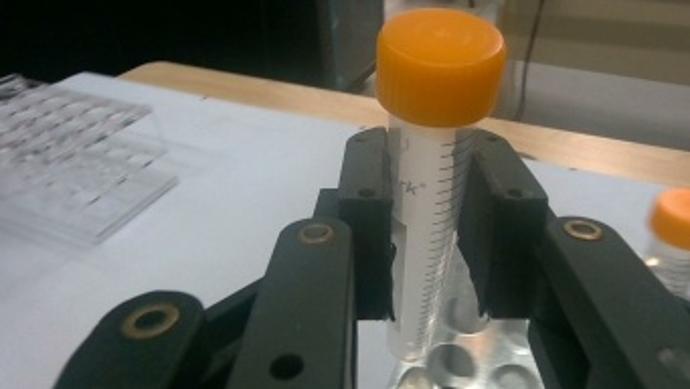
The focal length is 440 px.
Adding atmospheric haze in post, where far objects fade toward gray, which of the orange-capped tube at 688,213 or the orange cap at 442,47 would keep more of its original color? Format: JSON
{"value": "the orange cap"}

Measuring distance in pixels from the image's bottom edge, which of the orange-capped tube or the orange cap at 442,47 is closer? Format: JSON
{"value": "the orange-capped tube"}

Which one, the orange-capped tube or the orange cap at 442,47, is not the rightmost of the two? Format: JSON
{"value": "the orange cap"}

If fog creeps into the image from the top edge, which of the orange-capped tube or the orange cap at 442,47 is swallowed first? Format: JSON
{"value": "the orange cap"}

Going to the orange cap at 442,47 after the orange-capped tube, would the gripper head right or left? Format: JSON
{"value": "left"}

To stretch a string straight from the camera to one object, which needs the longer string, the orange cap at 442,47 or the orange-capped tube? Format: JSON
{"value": "the orange-capped tube"}

